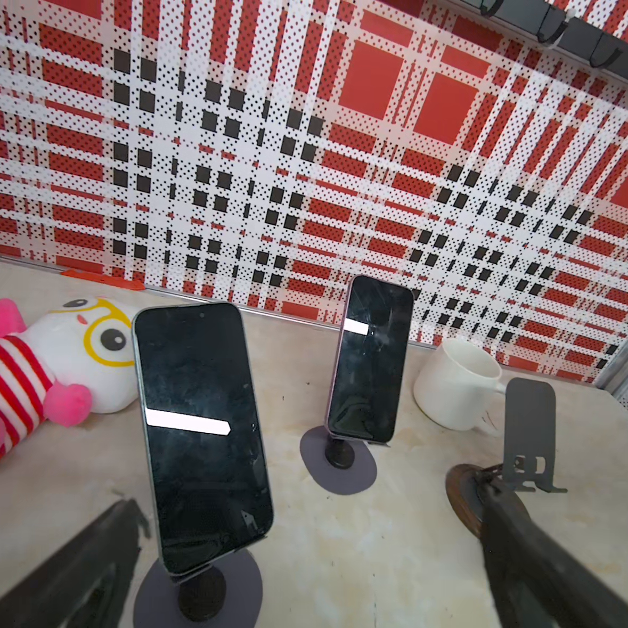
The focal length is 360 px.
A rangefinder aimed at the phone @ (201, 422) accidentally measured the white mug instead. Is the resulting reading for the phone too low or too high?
Too high.

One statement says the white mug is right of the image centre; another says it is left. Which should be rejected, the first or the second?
The second.

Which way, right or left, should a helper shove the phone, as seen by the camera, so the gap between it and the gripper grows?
Left.

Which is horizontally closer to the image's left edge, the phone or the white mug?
The phone.

